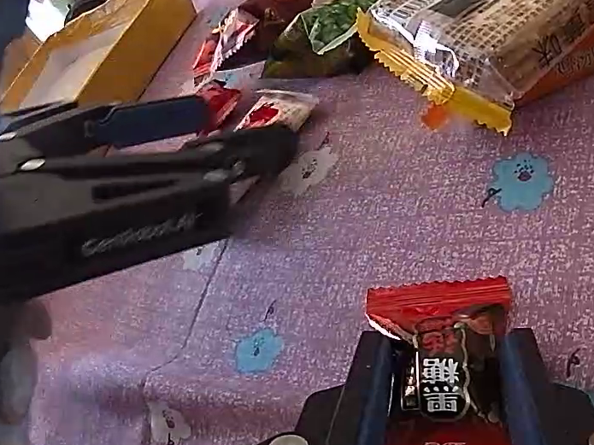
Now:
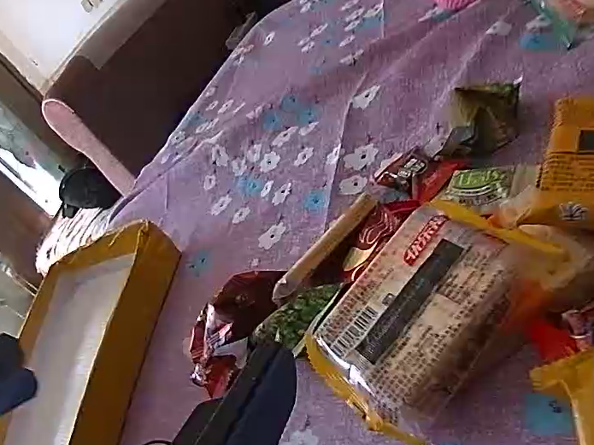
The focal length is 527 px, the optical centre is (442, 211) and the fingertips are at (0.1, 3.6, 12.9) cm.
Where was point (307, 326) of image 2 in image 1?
[355, 14]
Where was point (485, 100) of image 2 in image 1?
out of view
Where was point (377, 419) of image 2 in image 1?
[445, 88]
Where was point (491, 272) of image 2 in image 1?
out of view
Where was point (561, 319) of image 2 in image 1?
out of view
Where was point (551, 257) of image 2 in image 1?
out of view
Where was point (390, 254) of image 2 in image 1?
out of view
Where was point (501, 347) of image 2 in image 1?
out of view
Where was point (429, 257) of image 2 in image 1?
out of view
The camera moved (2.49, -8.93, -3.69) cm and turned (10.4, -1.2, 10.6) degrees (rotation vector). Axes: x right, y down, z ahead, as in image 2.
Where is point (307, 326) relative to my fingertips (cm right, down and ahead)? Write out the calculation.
In image 1: (355, 14)
Lens distortion: large, but it mostly cancels out here
Corrected for the turn = (355, 14) rotated by (-10.4, 1.2, -10.6) degrees = (346, 134)
Parallax in y = 134 - 326 = -192 px
Pixels from centre = 134 - 211 = -77 px
Depth = (focal length * move down - pixels from centre * move ahead) / parallax = (527 * (-8.93) - (-77) * (-3.69)) / (-192) = (-4706.11 - 284.13) / (-192) = -4990.24 / (-192) = 26.0 cm
Right of the camera ≈ -6.9 cm
Down from the camera ≈ 5.9 cm
From the fingertips = (right, down, depth) - fingertips = (-6.9, 5.9, 26.0) - (0.1, 3.6, 12.9) = (-7.0, 2.3, 13.1) cm
Between the fingers? no
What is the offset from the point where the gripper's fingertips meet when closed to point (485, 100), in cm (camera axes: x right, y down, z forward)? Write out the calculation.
In image 1: out of view, so can't triangulate
Depth by eye ≈ 28.6 cm
Right of the camera ≈ 2.4 cm
Down from the camera ≈ -6.2 cm
From the fingertips = (right, down, depth) - fingertips = (2.4, -6.2, 28.6) - (0.1, 3.6, 12.9) = (2.3, -9.8, 15.7) cm
Between the fingers? no
